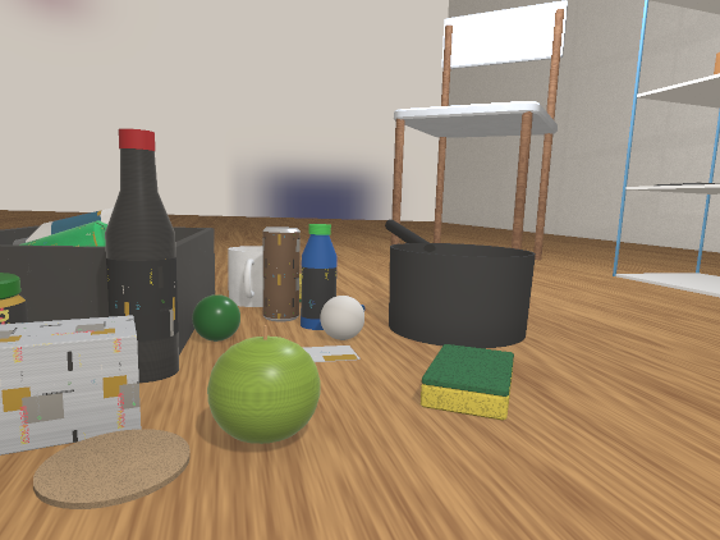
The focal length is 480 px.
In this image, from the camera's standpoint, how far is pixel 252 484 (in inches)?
11.61

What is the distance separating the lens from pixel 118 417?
1.151ft

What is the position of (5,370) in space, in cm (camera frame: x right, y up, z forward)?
(-22.9, -6.5, 31.7)

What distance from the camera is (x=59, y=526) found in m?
0.254

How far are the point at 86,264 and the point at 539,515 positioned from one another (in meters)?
0.462

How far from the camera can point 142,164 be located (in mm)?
443

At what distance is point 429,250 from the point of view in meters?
0.764

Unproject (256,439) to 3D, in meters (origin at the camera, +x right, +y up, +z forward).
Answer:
(-0.070, -0.115, 0.324)

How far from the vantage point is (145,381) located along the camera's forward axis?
45.4cm

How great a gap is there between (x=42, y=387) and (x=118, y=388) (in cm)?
4.5

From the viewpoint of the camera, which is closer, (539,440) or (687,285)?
(539,440)

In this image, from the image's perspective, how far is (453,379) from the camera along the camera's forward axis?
408 mm

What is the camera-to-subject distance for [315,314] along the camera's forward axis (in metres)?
0.655

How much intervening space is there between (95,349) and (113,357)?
0.042 feet

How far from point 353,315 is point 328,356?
0.223 feet

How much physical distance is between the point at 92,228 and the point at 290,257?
24.6cm

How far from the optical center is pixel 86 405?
0.340 meters

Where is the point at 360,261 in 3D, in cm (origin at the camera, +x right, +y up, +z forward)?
(0.1, 2.4, 145.4)

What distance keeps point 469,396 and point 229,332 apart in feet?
1.015
